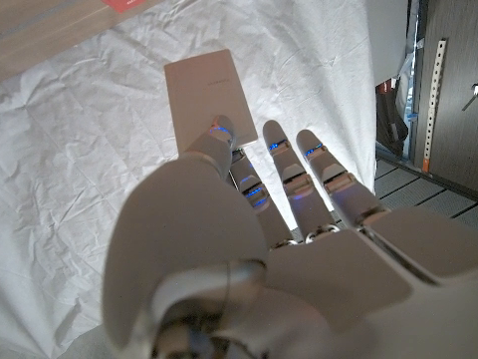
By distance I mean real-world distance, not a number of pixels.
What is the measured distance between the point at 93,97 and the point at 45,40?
0.184 metres

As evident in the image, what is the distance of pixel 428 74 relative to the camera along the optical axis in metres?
1.595

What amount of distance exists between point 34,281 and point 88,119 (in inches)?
23.71

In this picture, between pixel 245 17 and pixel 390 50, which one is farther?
pixel 390 50

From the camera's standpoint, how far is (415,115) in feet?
5.887

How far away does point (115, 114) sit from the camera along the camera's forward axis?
0.615 metres

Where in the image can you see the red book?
(132, 4)

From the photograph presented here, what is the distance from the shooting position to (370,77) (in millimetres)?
773

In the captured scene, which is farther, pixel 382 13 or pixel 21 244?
pixel 382 13

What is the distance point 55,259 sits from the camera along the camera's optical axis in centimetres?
72.5

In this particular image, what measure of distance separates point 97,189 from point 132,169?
0.420 feet

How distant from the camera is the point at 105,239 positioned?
75.2 cm

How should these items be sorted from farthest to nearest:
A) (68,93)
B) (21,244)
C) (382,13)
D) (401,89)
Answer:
1. (401,89)
2. (382,13)
3. (21,244)
4. (68,93)

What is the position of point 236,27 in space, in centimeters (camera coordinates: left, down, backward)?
(0.9, -38.0, -62.2)

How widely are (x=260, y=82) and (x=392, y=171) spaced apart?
180.6 cm

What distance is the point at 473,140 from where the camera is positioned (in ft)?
4.849

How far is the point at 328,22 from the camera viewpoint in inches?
26.65

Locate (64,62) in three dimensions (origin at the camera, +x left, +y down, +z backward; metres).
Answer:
(0.438, -0.269, -0.543)
